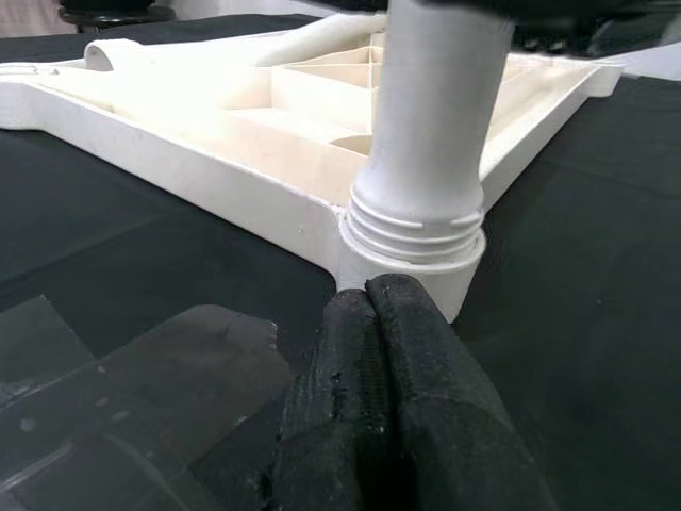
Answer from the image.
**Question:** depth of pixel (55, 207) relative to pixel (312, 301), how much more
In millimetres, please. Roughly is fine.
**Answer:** 45 millimetres.

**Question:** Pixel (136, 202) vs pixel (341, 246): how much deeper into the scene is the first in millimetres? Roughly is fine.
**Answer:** 74 millimetres.

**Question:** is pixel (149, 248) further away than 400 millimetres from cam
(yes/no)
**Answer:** No.

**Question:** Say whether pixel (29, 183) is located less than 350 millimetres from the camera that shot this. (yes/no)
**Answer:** Yes.

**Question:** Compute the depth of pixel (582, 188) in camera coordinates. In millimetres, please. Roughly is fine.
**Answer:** 273 millimetres.

